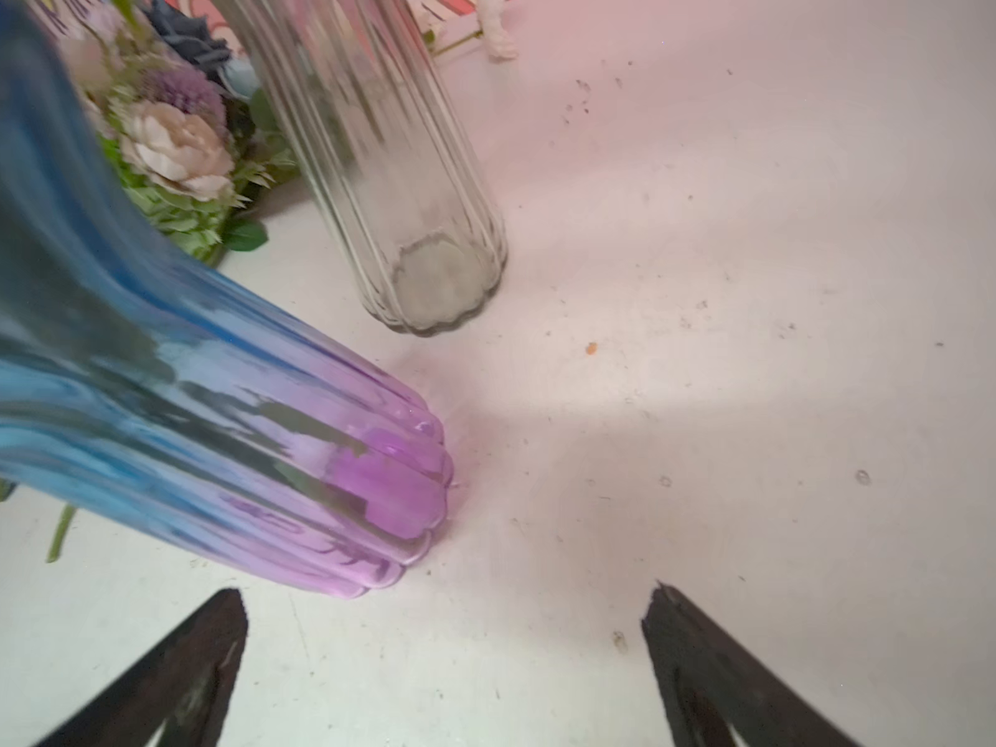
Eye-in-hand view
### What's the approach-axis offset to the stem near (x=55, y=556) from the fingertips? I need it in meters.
0.151 meters.

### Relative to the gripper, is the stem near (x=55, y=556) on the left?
Yes.

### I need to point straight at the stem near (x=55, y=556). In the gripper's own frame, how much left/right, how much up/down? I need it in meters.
Left: 0.274 meters, then down: 0.155 meters.

